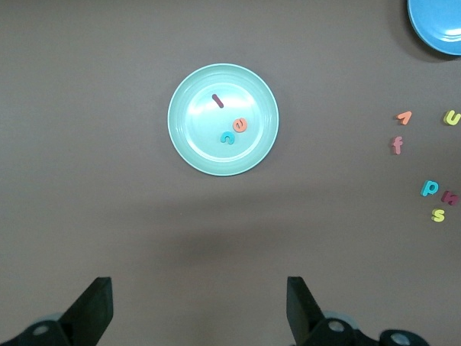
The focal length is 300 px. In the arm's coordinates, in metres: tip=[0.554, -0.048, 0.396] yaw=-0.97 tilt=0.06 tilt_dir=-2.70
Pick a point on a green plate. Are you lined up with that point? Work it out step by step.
Green plate: pixel (201, 145)
Spot straight below the gripper: (215, 175)
Offset right in the picture ≈ -0.024 m
Offset up in the picture ≈ 0.054 m
Picture right, in the arm's axes = (cos(yaw), sin(yaw)) = (cos(-0.97), sin(-0.97)) = (0.565, -0.825)
Picture up, in the arm's axes = (-sin(yaw), cos(yaw)) = (0.825, 0.565)
Move = offset right × picture right + offset up × picture up = -0.024 × (0.565, -0.825) + 0.054 × (0.825, 0.565) = (0.031, 0.050) m
Goal = tip + move = (0.554, -0.048) + (0.031, 0.050) = (0.585, 0.002) m
Distance to move = √(0.031² + 0.050²) = 0.059 m
Lined up (within 0.02 m)? 0.059 ≥ 0.02, so no
